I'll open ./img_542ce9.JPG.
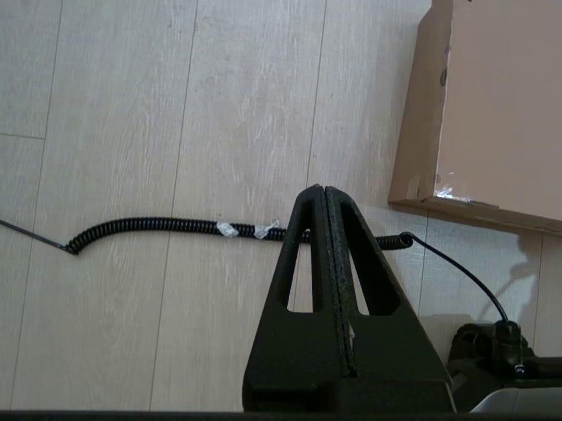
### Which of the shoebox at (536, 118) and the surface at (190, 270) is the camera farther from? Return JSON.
{"value": "surface at (190, 270)"}

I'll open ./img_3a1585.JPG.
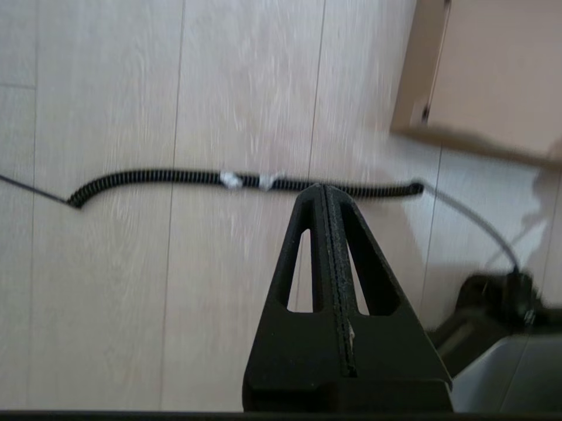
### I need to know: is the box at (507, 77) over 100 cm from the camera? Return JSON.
{"value": false}

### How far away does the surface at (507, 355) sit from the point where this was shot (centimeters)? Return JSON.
{"value_cm": 38.8}

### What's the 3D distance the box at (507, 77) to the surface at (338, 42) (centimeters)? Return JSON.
{"value_cm": 27.0}

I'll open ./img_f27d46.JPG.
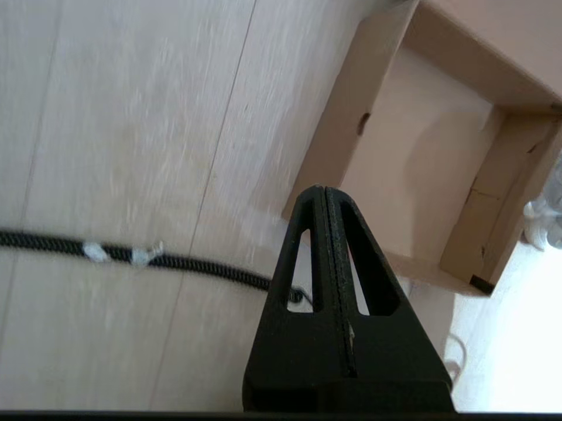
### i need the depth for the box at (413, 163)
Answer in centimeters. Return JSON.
{"value_cm": 62.5}

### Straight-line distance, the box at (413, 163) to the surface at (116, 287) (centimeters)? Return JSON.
{"value_cm": 49.4}

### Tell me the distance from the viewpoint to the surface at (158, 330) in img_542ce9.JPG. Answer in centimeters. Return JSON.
{"value_cm": 61.1}

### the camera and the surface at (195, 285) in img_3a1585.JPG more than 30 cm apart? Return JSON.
{"value": true}

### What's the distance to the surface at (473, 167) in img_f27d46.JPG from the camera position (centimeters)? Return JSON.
{"value_cm": 66.0}

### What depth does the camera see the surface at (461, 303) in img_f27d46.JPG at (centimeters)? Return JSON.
{"value_cm": 75.2}

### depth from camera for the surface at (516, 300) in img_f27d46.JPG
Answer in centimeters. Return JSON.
{"value_cm": 81.0}

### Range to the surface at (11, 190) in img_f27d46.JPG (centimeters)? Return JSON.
{"value_cm": 47.2}

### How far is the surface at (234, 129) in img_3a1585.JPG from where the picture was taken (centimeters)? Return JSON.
{"value_cm": 59.6}

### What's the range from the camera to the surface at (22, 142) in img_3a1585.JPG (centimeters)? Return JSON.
{"value_cm": 59.0}

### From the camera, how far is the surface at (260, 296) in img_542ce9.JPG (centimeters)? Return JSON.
{"value_cm": 61.9}

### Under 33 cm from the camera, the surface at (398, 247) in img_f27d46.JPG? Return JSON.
{"value": false}

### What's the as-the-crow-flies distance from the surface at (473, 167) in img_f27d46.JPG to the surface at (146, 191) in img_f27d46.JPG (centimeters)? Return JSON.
{"value_cm": 54.0}

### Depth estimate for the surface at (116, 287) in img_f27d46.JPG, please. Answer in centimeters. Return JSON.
{"value_cm": 53.8}

